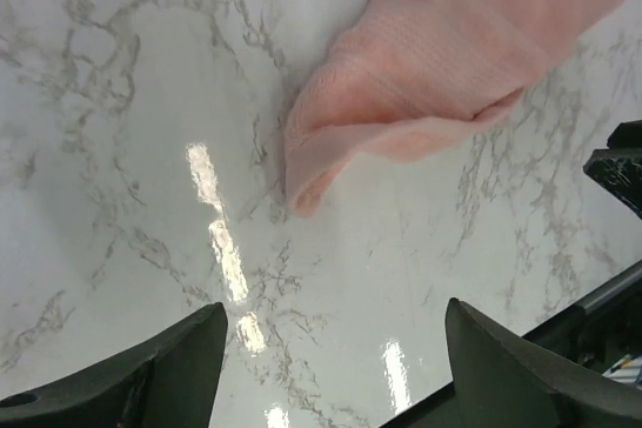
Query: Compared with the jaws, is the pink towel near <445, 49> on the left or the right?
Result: Right
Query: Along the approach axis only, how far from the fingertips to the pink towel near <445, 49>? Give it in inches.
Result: 6.2 inches
